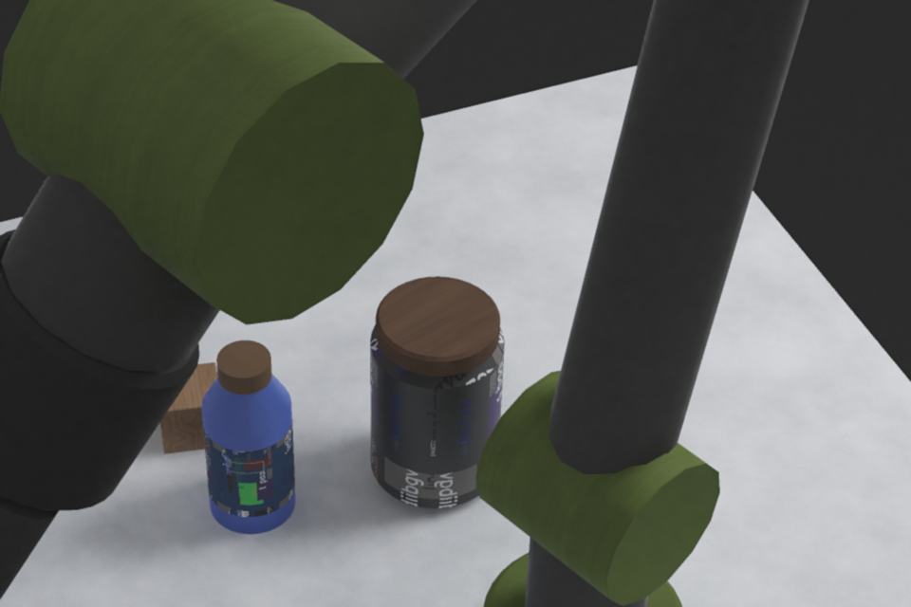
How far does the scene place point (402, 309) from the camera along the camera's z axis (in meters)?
1.19

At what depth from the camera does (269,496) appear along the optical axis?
121.2 centimetres

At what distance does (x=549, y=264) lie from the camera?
140.8 cm

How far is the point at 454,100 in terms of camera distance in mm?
2975

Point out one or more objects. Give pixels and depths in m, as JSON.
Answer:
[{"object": "jar", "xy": [434, 389], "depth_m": 1.173}]

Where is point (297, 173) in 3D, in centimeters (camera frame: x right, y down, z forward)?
(-4.3, -3.6, 58.4)

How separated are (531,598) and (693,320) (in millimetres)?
210

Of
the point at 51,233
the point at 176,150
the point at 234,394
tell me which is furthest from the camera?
the point at 234,394

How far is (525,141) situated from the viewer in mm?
1503

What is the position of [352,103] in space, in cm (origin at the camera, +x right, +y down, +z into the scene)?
(-2.8, -5.5, 58.6)

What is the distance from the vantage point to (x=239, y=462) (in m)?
1.19

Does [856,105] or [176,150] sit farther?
[856,105]

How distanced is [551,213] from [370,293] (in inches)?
5.76

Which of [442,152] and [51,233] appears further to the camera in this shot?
[442,152]

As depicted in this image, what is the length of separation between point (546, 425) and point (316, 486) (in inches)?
9.62

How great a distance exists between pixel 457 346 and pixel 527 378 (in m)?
0.17

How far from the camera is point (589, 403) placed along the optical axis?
40.07 inches

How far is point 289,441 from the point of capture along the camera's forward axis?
1.20 meters
